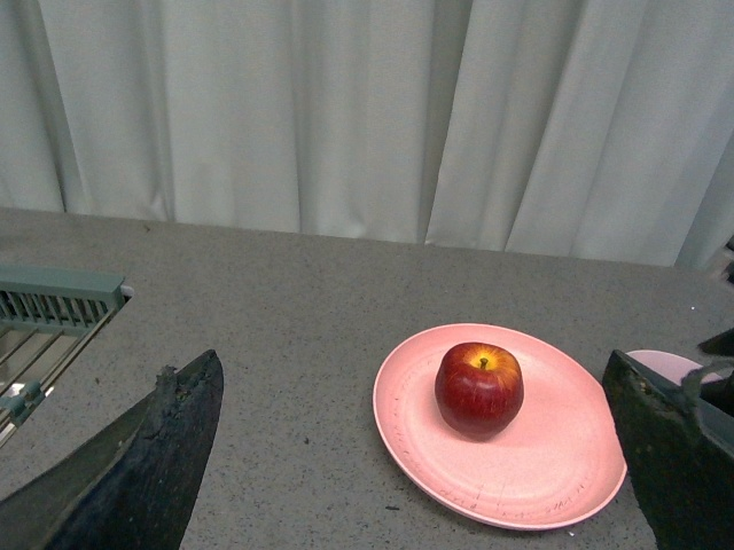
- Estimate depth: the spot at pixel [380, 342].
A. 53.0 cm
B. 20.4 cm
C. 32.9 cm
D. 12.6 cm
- A. 53.0 cm
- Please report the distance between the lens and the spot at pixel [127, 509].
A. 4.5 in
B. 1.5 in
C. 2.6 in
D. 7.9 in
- C. 2.6 in
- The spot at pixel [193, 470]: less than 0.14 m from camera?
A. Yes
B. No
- A. Yes
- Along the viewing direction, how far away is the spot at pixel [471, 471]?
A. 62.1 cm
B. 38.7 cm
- B. 38.7 cm
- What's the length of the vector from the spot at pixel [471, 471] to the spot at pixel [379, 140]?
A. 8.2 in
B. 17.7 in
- B. 17.7 in
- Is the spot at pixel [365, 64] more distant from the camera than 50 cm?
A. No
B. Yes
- B. Yes
